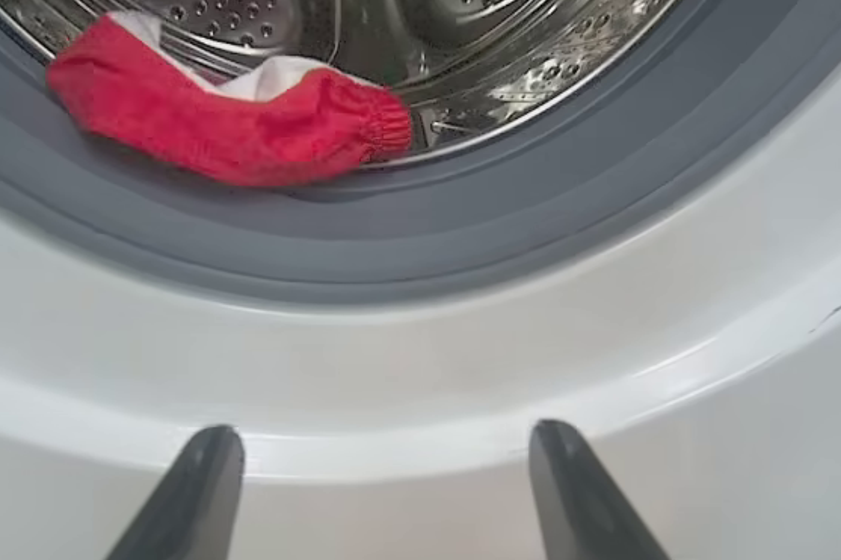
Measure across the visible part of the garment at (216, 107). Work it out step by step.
Actual span ≈ 12.8 cm
Opposite edges: (52, 62), (394, 156)
Apparent span = √((394 − 52)² + (156 − 62)²) = 355 px
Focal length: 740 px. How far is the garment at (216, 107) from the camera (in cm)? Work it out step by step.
Depth = focal length × actual span / apparent span = 740 × 12.8 / 355 = 26.7 cm
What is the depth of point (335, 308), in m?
0.276
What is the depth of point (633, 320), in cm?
29.0
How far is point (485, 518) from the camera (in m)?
0.347
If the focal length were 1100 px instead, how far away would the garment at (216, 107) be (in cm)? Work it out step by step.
Depth = focal length × actual span / apparent span = 1100 × 12.8 / 355 = 39.7 cm
